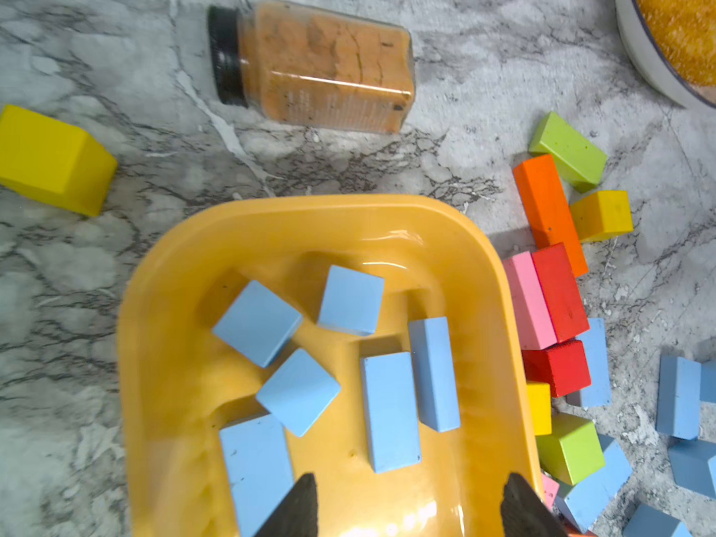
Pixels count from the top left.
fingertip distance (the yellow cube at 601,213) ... 0.230 meters
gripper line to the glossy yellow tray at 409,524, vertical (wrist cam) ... down 0.115 meters
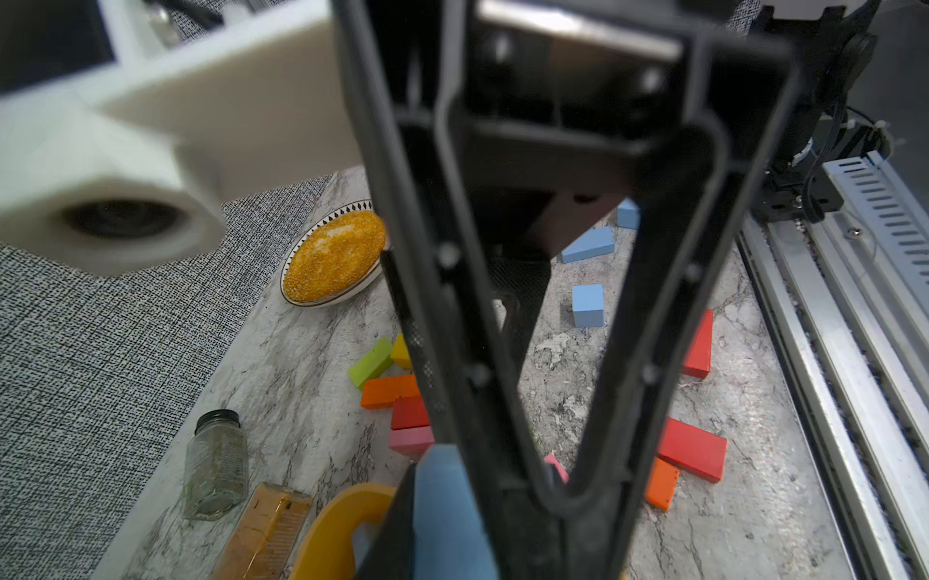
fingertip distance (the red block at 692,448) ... 0.226 meters
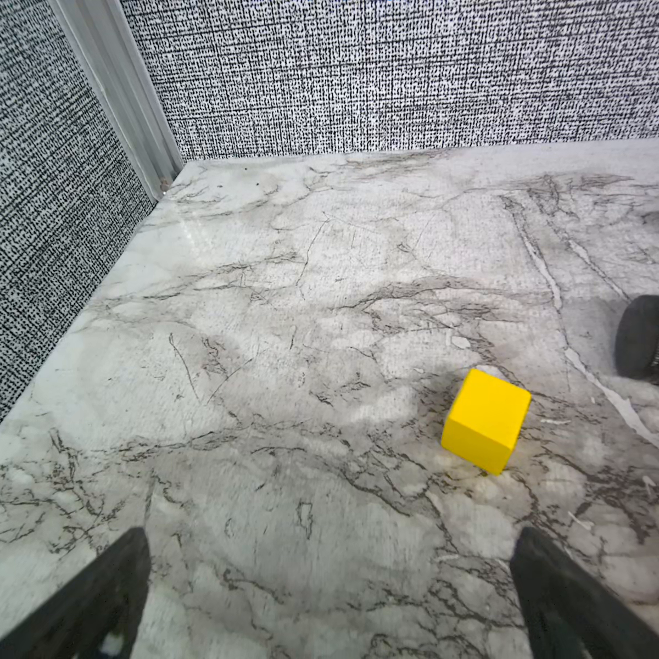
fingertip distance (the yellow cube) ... 0.104 meters
